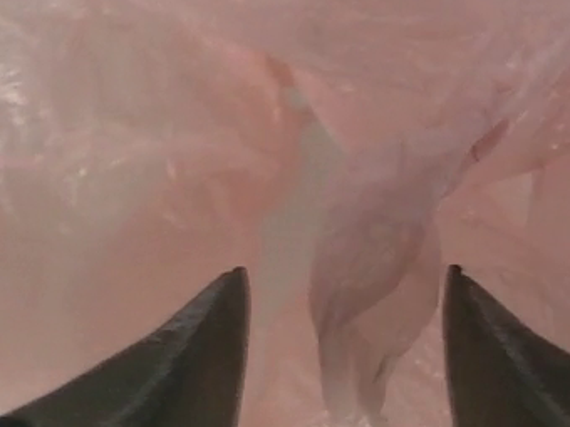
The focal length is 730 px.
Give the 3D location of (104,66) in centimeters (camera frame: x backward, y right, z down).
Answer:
(-19.0, -4.6, -3.8)

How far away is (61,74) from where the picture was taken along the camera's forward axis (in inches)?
7.37

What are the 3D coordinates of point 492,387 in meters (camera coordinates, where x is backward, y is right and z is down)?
(-0.099, 0.029, 0.024)

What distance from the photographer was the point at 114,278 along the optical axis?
0.634 feet

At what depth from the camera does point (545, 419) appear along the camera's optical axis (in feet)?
0.249

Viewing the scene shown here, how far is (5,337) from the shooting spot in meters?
0.186

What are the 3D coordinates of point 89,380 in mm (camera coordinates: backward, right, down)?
(-94, -24, 21)

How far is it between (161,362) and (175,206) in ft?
0.334

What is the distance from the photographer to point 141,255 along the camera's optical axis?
0.639 ft

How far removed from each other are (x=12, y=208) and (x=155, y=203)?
0.113 ft

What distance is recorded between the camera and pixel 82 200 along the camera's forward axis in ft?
0.619

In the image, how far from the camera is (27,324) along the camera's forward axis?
7.40 inches

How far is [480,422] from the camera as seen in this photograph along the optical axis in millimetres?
108

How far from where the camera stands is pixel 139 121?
0.632 ft

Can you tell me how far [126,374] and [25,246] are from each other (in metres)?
0.102
